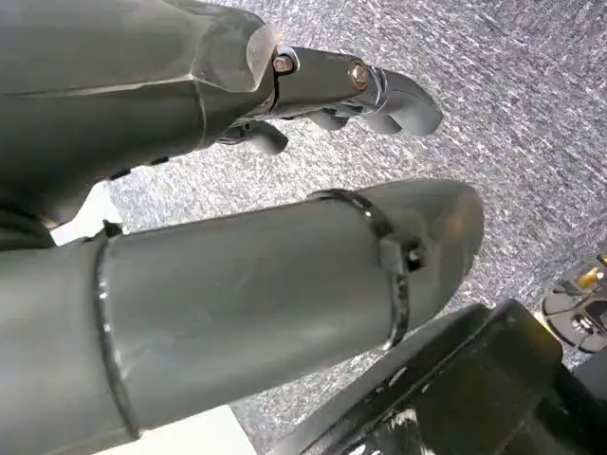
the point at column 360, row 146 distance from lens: 67.6 centimeters
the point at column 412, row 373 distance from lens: 7.6 centimeters
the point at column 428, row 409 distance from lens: 6.8 centimeters
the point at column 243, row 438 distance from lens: 105.0 centimeters
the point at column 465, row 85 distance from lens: 54.6 centimeters
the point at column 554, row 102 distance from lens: 47.3 centimeters
